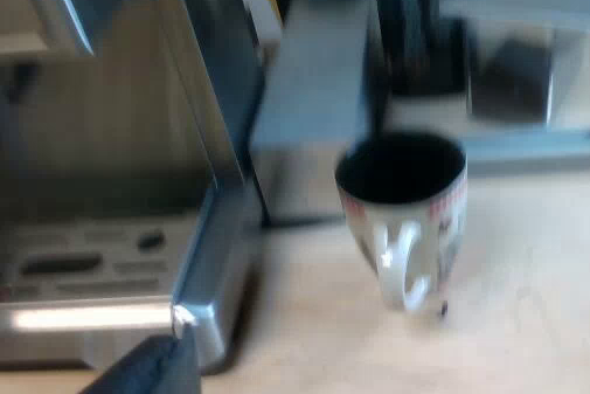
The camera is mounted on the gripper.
Prompt: I'd like to know the width of the mug near [405, 216]. Roughly is fine. Write numbers in words.
Response: seventy-four millimetres

Prompt: What is the true length of the mug near [405, 216], not its size in pixels? Roughly is fine. Write numbers in words.
Response: one hundred twenty millimetres

